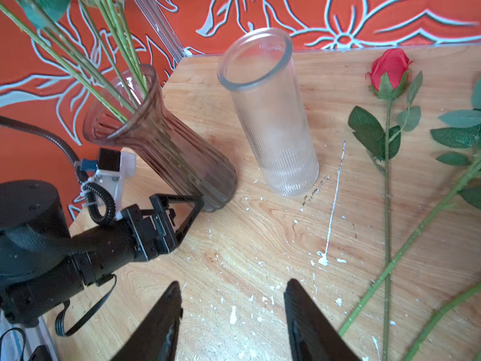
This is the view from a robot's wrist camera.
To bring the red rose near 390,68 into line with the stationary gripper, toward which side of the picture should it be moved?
Left
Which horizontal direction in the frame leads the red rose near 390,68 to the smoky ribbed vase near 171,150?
Left
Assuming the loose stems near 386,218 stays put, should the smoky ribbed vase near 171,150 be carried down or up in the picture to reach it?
Down
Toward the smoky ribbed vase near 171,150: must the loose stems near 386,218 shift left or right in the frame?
Left
